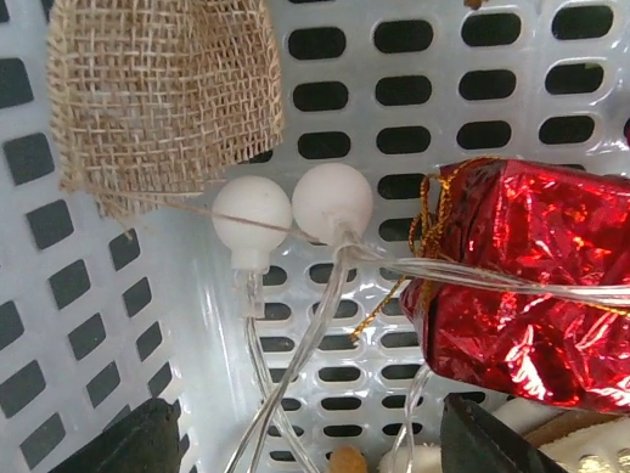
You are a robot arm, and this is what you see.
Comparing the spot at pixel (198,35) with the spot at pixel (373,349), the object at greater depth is the spot at pixel (373,349).
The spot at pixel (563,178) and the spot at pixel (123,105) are 66 mm apart.
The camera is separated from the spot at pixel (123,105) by 73 mm.
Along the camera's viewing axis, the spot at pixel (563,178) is 68 mm out.
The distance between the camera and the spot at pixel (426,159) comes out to 99 mm.
